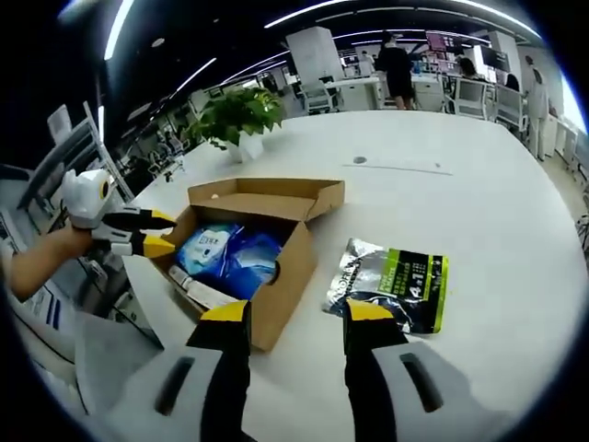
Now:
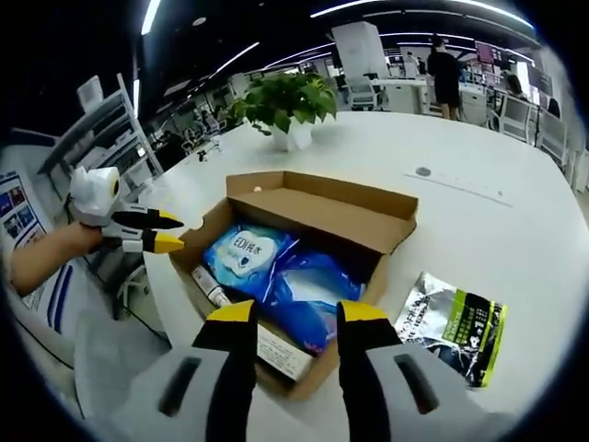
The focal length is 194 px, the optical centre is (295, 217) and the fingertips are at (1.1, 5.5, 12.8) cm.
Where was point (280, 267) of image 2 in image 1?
[233, 250]
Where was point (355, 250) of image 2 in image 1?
[282, 224]
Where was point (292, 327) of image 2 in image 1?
[238, 289]
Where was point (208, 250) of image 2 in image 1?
[179, 250]
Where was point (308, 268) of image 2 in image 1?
[253, 246]
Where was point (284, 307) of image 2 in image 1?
[235, 276]
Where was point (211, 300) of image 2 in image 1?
[184, 288]
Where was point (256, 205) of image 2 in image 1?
[212, 206]
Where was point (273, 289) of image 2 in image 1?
[229, 268]
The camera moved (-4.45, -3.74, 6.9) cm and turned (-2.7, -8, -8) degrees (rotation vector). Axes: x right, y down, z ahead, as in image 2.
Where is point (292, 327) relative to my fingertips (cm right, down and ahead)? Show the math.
Match in image 1: (238, 289)
Lens distortion: too large to triangulate
Depth ≈ 18.1 cm
Right of the camera ≈ -0.3 cm
Down from the camera ≈ 11.6 cm
Offset = (right, down, depth) - fingertips = (-0.3, 11.6, 18.1) - (1.1, 5.5, 12.8) = (-1.4, 6.1, 5.3) cm
If I closed now, would that point be between the fingertips? no
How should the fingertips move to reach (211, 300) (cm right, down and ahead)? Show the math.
Match in image 1: (184, 288)
Lens distortion: noticeable, but triangulation still works here
Corrected for the turn = (184, 288) rotated by (2.7, 8, 8) degrees = (211, 260)
Shift in y = 260 - 300 = -40 px
Pixels from centre = 260 - 217 = 43 px
Depth = (focal length * move down - pixels from centre * move ahead) / shift = (194 * (-3.74) - 43 * 6.9) / (-40) = (-725.56 - 296.7) / (-40) = -1022.26 / (-40) = 25.6 cm
Right of the camera ≈ -12.7 cm
Down from the camera ≈ 12.6 cm
Offset = (right, down, depth) - fingertips = (-12.7, 12.6, 25.6) - (1.1, 5.5, 12.8) = (-13.8, 7.1, 12.8) cm
If I closed now, would that point be between the fingertips? no
